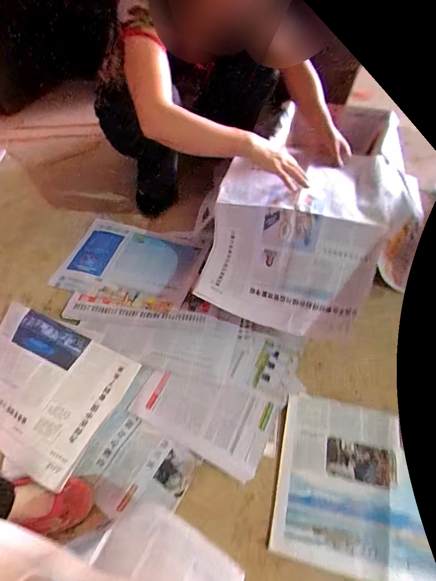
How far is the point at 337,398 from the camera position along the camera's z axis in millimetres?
726

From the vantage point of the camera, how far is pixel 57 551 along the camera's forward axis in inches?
15.73

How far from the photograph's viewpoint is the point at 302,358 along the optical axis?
775 mm

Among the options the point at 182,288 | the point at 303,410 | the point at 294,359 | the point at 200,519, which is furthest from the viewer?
the point at 182,288

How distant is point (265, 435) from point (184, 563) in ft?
0.911

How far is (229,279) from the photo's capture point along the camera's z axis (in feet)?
2.640

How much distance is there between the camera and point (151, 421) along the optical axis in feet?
2.212

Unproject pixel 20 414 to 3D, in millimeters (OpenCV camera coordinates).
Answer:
(-398, 251, 676)

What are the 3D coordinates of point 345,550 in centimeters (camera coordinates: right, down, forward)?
(21.3, 43.5, 56.1)

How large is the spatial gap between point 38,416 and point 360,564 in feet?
2.081

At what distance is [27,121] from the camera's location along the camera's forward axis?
1.426m

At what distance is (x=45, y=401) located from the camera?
68.4 centimetres

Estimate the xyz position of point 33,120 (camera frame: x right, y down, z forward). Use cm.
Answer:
(-77.7, -71.6, 141.2)

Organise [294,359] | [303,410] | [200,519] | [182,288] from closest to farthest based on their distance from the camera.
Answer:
[200,519] → [303,410] → [294,359] → [182,288]

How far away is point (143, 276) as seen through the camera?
0.914 meters

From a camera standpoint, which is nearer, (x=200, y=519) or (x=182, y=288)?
(x=200, y=519)

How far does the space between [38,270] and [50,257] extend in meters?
0.047

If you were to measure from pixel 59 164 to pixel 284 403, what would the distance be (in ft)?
3.672

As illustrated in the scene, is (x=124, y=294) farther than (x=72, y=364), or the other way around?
(x=124, y=294)

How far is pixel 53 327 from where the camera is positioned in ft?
2.532

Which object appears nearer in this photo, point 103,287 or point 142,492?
point 142,492

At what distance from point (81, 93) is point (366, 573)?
1.465 meters

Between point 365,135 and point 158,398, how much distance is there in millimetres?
975
